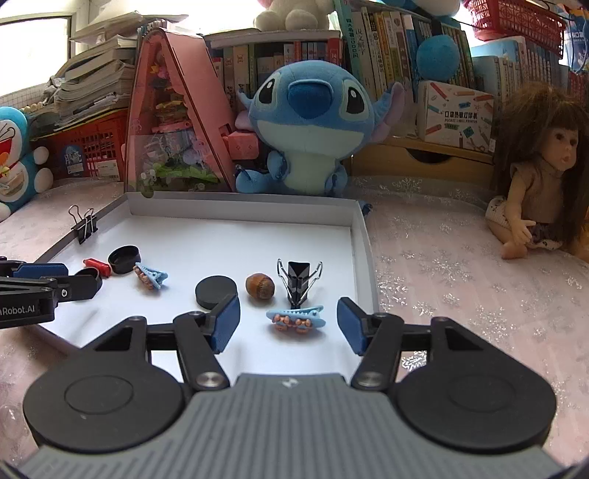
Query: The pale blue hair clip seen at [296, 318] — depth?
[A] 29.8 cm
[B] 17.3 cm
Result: [B] 17.3 cm
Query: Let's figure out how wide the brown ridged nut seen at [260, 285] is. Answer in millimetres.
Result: 22 mm
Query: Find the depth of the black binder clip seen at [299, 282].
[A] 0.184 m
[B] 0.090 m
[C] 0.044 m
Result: [A] 0.184 m
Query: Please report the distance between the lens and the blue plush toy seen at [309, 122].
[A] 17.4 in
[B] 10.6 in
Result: [B] 10.6 in
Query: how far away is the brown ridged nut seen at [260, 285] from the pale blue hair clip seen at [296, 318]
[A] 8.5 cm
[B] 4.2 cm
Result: [B] 4.2 cm
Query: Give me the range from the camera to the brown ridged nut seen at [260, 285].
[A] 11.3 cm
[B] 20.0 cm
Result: [B] 20.0 cm
